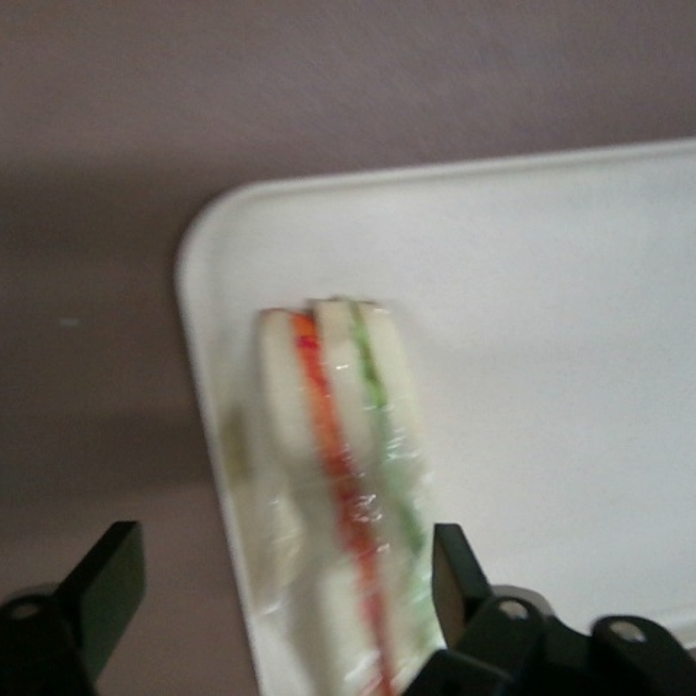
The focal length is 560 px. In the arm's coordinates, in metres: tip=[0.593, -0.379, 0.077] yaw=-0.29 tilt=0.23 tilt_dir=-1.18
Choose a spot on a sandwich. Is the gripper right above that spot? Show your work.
Sandwich: pixel (345, 495)
Going straight down, the gripper lands at: (284, 486)
Gap right in the image ≈ 0.020 m
Gap up in the image ≈ -0.001 m
Image right, in the arm's axes = (cos(yaw), sin(yaw)) = (cos(-0.29), sin(-0.29)) = (0.958, -0.286)
Image up, in the arm's axes = (-sin(yaw), cos(yaw)) = (0.286, 0.958)
Move = gap right × image right + gap up × image up = 0.020 × (0.958, -0.286) + (-0.001) × (0.286, 0.958) = (0.019, -0.007) m
Goal = tip + move = (0.593, -0.379) + (0.019, -0.007) = (0.612, -0.386) m
Distance to move = √(0.019² + (-0.007)²) = 0.02025 m
Lined up (within 0.02 m)? 0.02025 ≥ 0.02, so no
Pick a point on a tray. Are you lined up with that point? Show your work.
Tray: pixel (592, 364)
Going straight down, the gripper lands at: (284, 486)
Gap right in the image ≈ 0.139 m
Gap up in the image ≈ 0.016 m
Image right, in the arm's axes = (cos(yaw), sin(yaw)) = (cos(-0.29), sin(-0.29)) = (0.958, -0.286)
Image up, in the arm's axes = (-sin(yaw), cos(yaw)) = (0.286, 0.958)
Move = gap right × image right + gap up × image up = 0.139 × (0.958, -0.286) + 0.016 × (0.286, 0.958) = (0.138, -0.024) m
Goal = tip + move = (0.593, -0.379) + (0.138, -0.024) = (0.731, -0.403) m
Distance to move = √(0.138² + (-0.024)²) = 0.140 m
Lined up (within 0.02 m)? 0.140 ≥ 0.02, so no
